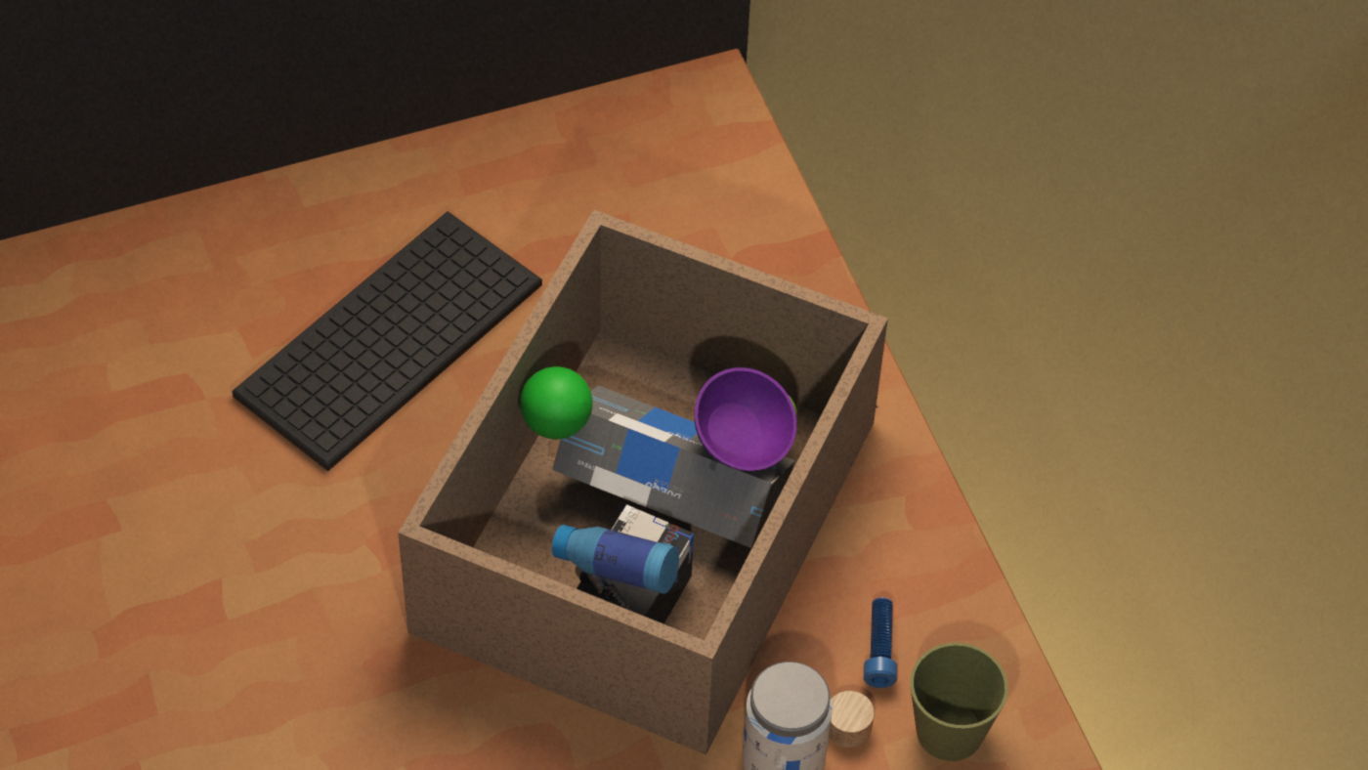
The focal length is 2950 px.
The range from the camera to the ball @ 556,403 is 2.7 m.
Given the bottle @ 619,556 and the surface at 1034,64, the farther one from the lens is the surface at 1034,64.
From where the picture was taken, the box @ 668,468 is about 2.7 m away.
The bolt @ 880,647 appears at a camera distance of 2.7 m.
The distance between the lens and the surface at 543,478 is 2.8 m.
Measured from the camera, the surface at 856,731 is 2.6 m away.
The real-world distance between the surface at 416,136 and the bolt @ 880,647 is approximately 0.8 m.
